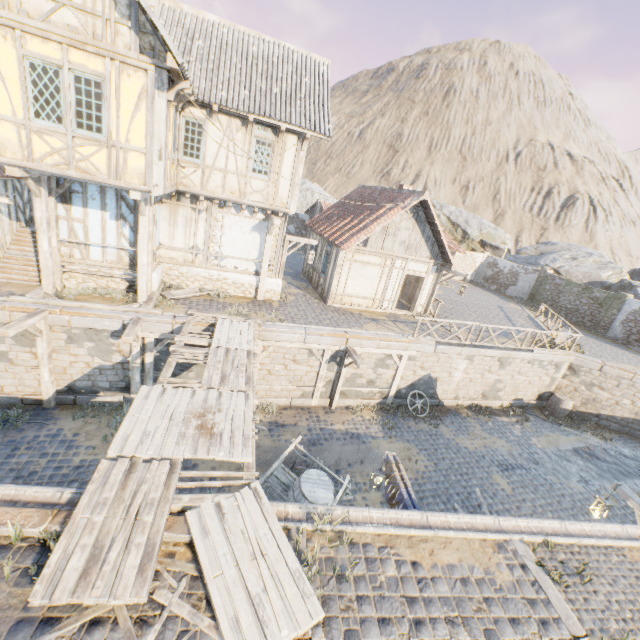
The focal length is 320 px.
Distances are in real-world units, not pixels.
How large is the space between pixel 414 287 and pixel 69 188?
1617cm

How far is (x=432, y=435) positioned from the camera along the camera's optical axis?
1356cm

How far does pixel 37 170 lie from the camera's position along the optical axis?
8234mm

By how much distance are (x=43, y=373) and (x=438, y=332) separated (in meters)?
15.7

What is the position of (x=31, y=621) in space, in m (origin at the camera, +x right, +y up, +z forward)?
(-3.20, -3.35, 3.55)

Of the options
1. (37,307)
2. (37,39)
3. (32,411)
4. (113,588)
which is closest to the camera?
(113,588)

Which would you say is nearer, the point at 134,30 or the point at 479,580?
the point at 479,580

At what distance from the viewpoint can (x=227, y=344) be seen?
9633 mm

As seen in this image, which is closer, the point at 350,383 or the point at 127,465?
the point at 127,465

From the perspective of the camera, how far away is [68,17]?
724 centimetres

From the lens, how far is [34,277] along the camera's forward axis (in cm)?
1119

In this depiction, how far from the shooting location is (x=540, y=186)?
179 feet

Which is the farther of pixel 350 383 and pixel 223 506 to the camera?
pixel 350 383

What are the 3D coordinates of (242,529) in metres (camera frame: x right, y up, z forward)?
(-1.16, -3.14, 4.80)

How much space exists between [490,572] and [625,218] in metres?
69.5

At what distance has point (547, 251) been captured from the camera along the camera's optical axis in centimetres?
3303

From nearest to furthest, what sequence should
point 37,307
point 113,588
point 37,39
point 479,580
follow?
point 113,588
point 479,580
point 37,39
point 37,307

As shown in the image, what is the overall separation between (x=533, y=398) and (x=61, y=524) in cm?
2051

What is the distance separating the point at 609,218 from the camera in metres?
50.8

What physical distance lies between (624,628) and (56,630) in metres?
7.77

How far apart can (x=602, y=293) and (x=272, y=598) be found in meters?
29.5

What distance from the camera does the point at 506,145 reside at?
62.0m

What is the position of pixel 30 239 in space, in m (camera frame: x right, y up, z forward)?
(-10.67, 2.97, 11.79)
